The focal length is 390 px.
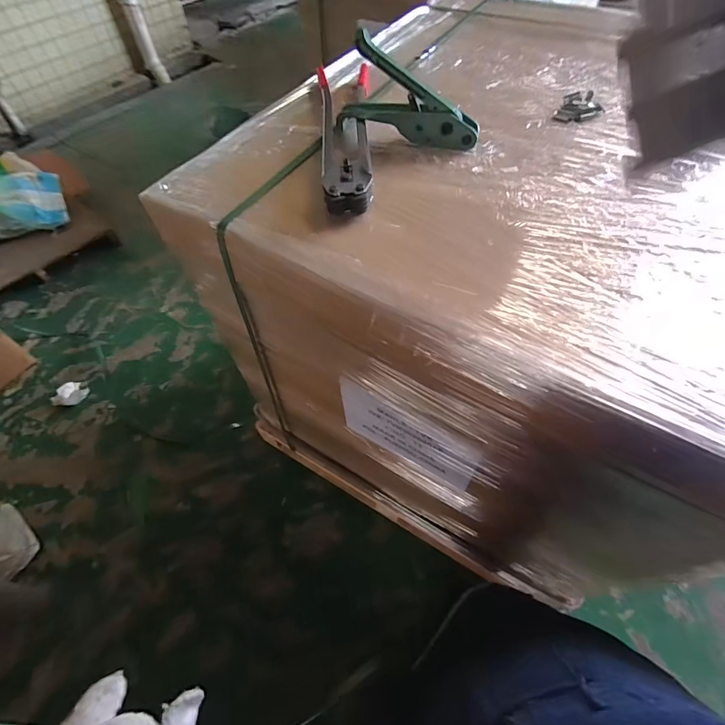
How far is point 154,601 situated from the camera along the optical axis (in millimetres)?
1144

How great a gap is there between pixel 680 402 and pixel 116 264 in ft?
7.834

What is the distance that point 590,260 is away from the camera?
528mm

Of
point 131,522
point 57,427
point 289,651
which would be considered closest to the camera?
point 289,651

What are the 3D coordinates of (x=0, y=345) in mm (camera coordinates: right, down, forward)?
(-1433, -69, 1538)

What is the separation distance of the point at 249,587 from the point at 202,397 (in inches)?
29.07

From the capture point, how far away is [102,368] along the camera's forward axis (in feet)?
5.155

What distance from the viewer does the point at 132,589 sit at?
45.03 inches

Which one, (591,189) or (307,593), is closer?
(591,189)

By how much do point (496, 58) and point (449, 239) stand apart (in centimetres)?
64.4

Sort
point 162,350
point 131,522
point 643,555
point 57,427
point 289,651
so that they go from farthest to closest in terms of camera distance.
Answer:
point 162,350 → point 57,427 → point 131,522 → point 289,651 → point 643,555

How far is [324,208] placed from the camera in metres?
0.618

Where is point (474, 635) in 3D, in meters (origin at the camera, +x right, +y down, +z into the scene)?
(0.204, 0.496, 0.705)

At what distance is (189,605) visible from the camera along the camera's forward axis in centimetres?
115.5

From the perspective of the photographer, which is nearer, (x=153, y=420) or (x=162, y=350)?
(x=153, y=420)

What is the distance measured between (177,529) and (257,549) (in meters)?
0.272

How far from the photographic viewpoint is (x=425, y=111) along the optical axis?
0.673 m

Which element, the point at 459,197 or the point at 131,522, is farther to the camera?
the point at 131,522

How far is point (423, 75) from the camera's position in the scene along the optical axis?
0.883 m

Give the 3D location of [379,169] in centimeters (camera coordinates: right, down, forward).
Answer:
(3.0, -33.2, 66.8)

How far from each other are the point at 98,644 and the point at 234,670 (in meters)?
0.376

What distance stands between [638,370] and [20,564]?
1618 millimetres

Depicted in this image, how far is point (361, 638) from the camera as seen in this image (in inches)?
44.78
